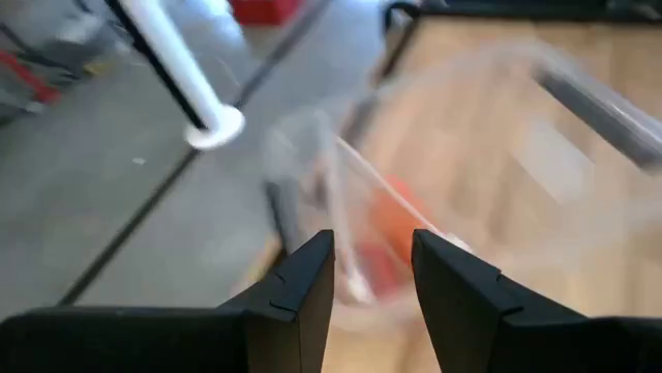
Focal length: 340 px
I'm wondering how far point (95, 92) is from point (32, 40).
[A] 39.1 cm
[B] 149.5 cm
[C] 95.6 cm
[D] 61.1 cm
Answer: C
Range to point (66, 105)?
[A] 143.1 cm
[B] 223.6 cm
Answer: B
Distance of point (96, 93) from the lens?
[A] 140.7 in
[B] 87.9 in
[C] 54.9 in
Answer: B
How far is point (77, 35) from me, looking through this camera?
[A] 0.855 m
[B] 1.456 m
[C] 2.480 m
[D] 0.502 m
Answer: C
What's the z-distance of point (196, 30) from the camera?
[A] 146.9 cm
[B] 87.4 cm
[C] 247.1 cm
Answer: C
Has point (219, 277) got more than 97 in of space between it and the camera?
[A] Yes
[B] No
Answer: B
